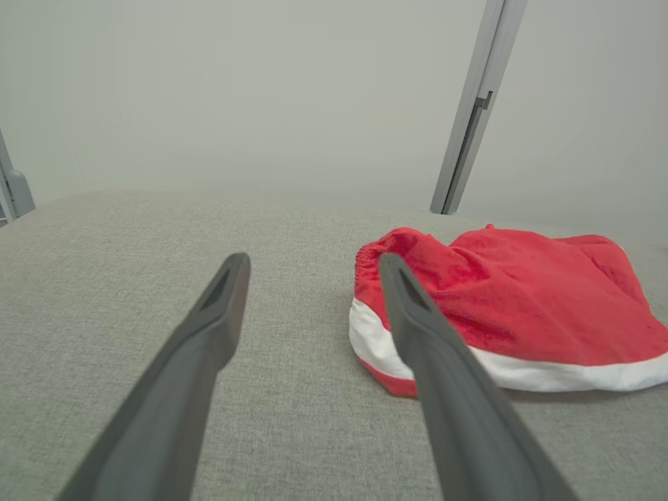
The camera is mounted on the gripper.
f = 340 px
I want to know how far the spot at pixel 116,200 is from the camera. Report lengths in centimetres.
About 42.5cm.
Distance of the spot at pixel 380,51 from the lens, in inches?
Looks like 24.2in.
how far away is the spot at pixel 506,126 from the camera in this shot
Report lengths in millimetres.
It's roughly 683mm from the lens.
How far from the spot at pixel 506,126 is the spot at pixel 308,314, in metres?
Somewhere around 0.632m.
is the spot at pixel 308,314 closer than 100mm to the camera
No.
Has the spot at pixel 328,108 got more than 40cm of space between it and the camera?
Yes.
